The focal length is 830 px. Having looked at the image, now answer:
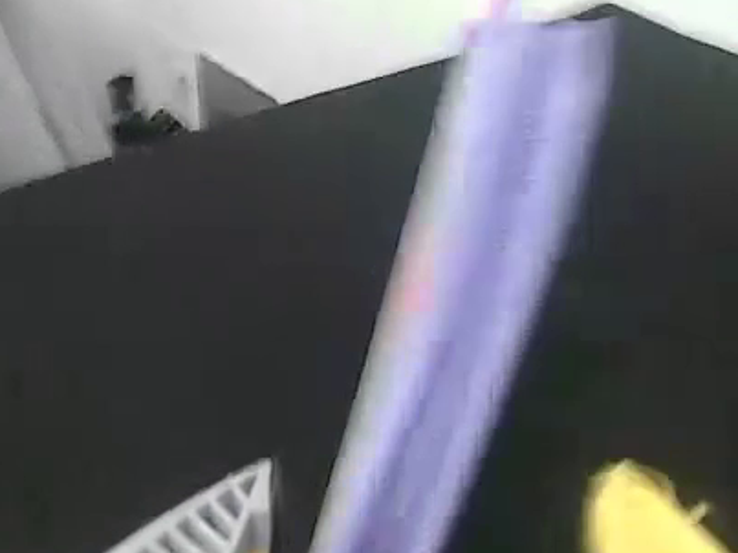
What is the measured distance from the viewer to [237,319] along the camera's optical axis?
42.1 centimetres

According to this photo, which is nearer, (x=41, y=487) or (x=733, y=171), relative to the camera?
(x=41, y=487)

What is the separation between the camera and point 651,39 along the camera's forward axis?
64.7 centimetres

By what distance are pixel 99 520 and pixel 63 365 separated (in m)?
0.092

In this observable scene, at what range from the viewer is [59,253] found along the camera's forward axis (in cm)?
46.1

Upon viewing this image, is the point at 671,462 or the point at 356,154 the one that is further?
the point at 356,154

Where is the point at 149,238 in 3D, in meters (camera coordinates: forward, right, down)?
(0.470, -0.126, -0.021)

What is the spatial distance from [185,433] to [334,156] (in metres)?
0.224

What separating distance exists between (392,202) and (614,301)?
13.8 centimetres

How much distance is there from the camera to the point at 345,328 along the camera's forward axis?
1.365 ft

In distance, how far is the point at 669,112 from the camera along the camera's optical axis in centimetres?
56.7

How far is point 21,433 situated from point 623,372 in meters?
0.278

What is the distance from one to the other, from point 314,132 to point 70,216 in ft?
0.545

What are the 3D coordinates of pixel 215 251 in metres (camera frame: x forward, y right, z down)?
(0.461, -0.086, -0.014)

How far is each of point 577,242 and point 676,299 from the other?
60mm

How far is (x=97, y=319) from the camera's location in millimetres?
423

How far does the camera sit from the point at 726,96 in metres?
0.581

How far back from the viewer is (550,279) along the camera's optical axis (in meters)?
0.445

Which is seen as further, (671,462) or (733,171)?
(733,171)

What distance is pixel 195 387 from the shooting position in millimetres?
390

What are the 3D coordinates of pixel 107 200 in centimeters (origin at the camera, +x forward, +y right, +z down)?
(49.6, -15.8, -4.6)
